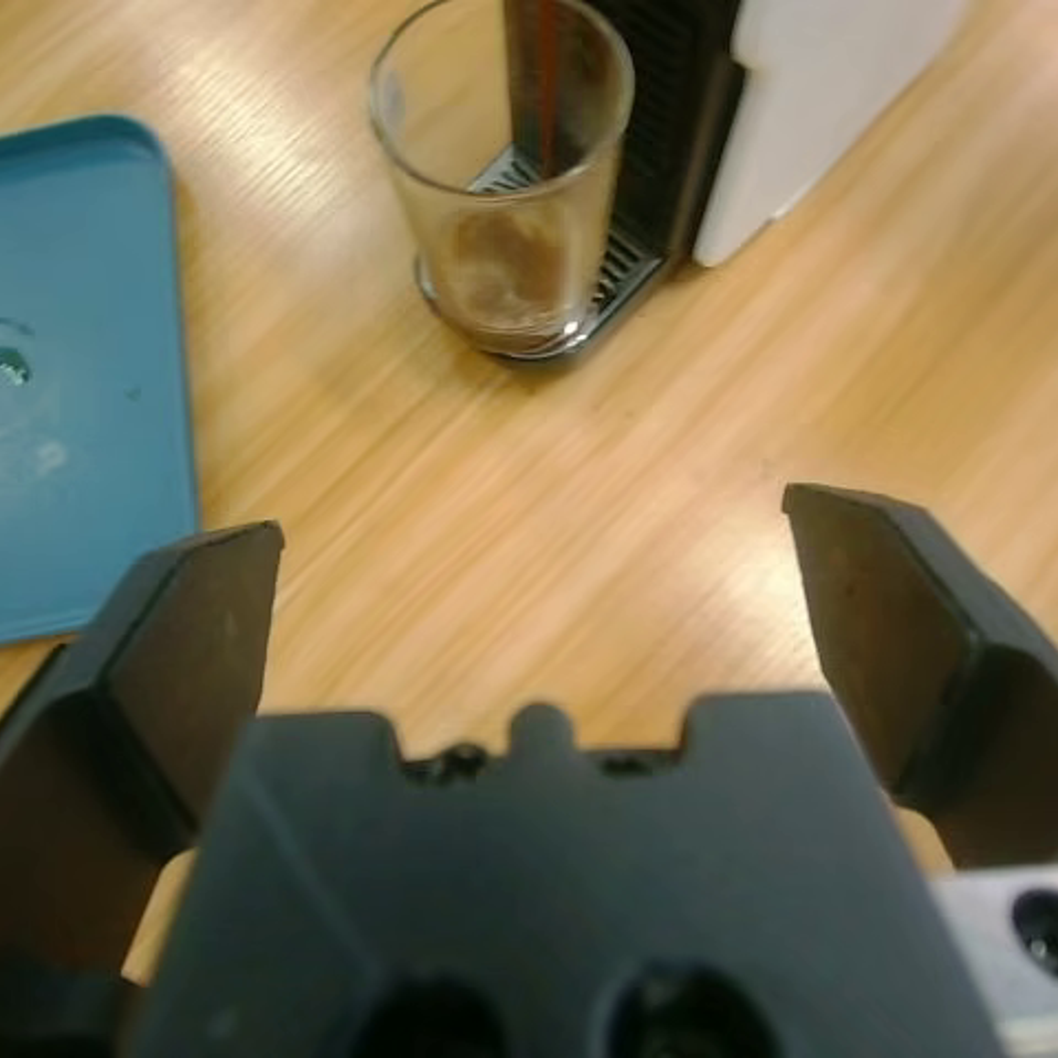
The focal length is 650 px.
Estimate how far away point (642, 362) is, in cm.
27.9
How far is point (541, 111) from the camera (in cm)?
23.7
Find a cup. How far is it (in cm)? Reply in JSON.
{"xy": [519, 82], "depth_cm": 23.3}
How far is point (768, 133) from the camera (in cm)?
21.6
